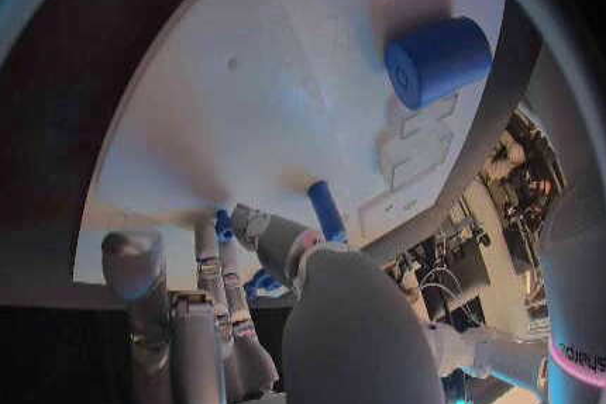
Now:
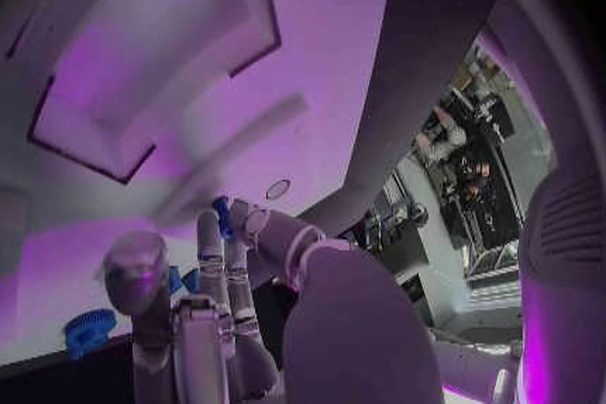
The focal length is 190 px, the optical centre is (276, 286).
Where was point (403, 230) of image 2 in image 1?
[466, 249]
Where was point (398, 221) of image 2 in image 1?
[461, 240]
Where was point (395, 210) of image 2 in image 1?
[459, 229]
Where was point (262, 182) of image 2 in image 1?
[405, 201]
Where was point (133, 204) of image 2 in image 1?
[365, 199]
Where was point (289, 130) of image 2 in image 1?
[424, 178]
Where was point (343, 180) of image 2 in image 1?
[433, 203]
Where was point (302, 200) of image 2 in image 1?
[411, 213]
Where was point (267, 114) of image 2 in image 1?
[421, 173]
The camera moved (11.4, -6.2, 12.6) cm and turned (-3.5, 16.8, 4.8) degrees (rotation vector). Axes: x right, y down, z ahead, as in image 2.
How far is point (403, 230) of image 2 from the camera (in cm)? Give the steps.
Match in image 1: (466, 249)
Lens distortion: too large to triangulate
Estimated depth ≈ 130.6 cm
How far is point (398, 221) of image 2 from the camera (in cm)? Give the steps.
Match in image 1: (461, 240)
Lens distortion: too large to triangulate
Estimated depth ≈ 134.4 cm
